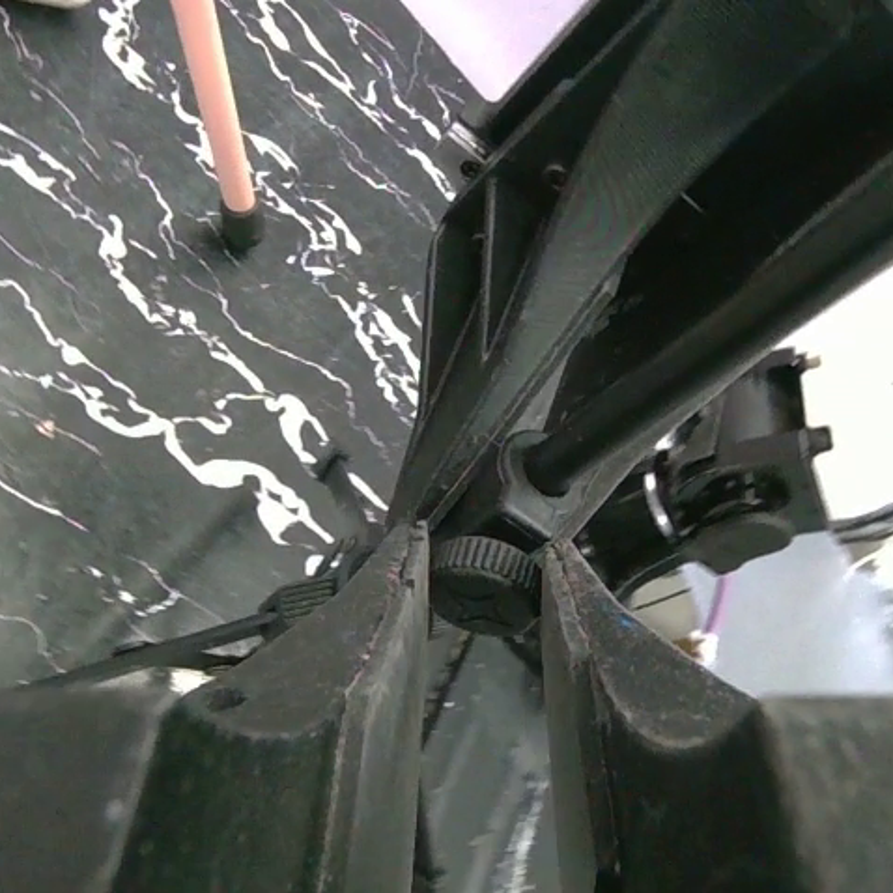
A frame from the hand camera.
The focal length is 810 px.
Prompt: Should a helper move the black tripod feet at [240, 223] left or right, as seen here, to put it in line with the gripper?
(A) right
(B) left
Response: A

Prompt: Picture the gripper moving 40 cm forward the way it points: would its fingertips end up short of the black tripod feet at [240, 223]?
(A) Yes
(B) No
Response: B

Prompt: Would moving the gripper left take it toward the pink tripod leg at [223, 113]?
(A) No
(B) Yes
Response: B

